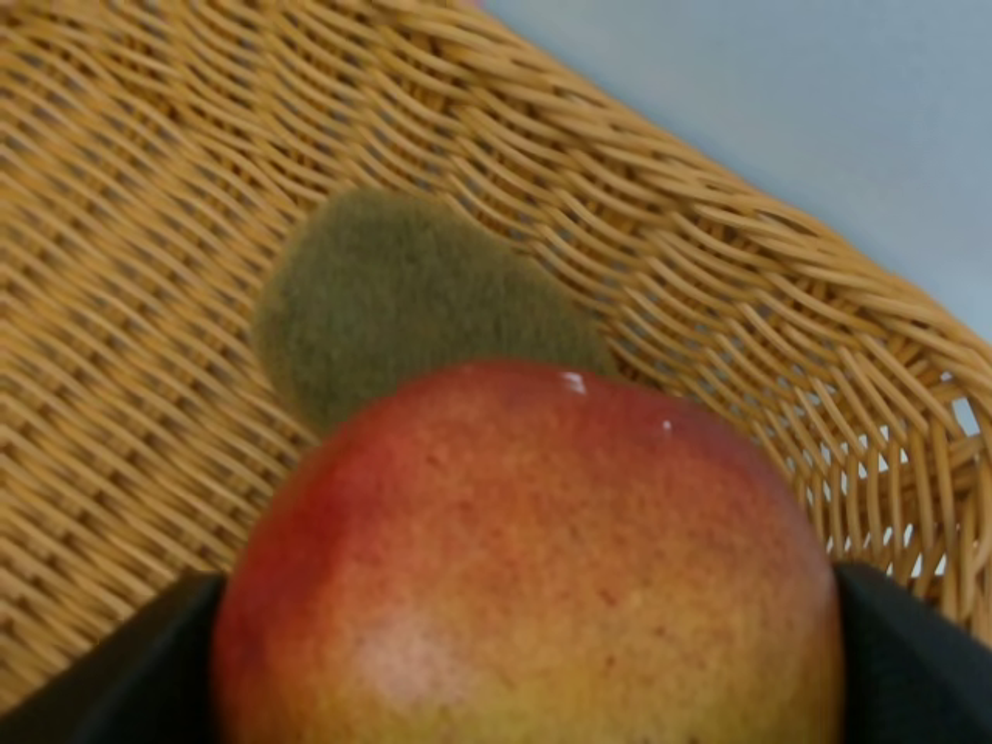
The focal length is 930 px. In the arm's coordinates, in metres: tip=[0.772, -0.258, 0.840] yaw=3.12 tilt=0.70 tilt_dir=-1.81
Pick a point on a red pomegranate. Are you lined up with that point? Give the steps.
Red pomegranate: pixel (535, 560)
Going straight down, the gripper lands at: (530, 619)
Error right in the image ≈ -0.007 m
Error up in the image ≈ 0.005 m
Image right, in the arm's axes = (cos(yaw), sin(yaw)) = (cos(3.12), sin(3.12)) = (-1.000, 0.022)
Image up, in the arm's axes = (-sin(yaw), cos(yaw)) = (-0.022, -1.000)
Move = error right × image right + error up × image up = -0.007 × (-1.000, 0.022) + 0.005 × (-0.022, -1.000) = (0.007, -0.005) m
Goal = tip + move = (0.772, -0.258) + (0.007, -0.005) = (0.779, -0.263) m
Distance to move = √(0.007² + (-0.005)²) = 0.009 m
Lined up (within 0.02 m)? 0.009 < 0.02, so yes
